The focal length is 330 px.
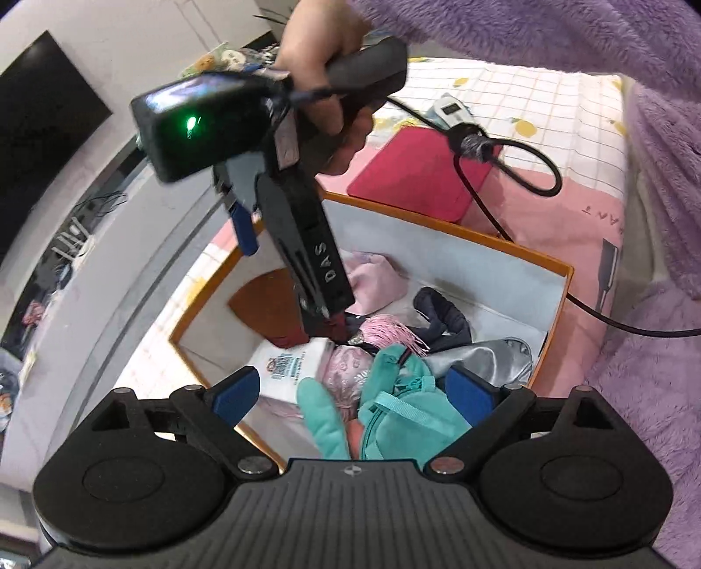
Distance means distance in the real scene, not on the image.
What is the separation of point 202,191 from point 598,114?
5.376 ft

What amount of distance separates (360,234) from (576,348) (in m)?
0.216

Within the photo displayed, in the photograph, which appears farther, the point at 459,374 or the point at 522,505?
the point at 459,374

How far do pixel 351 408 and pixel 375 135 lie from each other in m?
0.393

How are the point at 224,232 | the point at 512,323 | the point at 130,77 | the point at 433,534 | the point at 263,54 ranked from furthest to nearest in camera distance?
1. the point at 263,54
2. the point at 130,77
3. the point at 224,232
4. the point at 512,323
5. the point at 433,534

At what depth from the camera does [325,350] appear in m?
0.291

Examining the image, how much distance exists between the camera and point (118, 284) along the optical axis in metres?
1.305

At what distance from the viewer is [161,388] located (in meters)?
0.355

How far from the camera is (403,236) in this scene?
10.47 inches

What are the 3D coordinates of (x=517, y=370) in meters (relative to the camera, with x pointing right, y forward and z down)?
(0.131, 0.230, 0.063)

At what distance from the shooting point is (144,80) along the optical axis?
117.6 cm

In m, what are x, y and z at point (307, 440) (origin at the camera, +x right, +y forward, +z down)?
(-0.040, 0.272, 0.134)

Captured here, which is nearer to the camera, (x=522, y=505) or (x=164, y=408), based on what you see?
(x=522, y=505)

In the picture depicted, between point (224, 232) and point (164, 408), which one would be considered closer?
point (164, 408)

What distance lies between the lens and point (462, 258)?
0.795ft

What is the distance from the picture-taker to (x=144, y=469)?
0.047 meters

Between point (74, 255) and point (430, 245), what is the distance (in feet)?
5.703

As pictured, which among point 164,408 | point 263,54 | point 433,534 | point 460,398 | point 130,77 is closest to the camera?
point 433,534

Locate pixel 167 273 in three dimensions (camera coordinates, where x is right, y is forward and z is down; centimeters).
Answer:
(-80.5, 126.8, -7.6)

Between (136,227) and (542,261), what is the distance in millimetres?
1617

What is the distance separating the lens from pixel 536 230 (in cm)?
27.9

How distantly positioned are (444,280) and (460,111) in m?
0.271

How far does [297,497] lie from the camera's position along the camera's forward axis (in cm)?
4.9
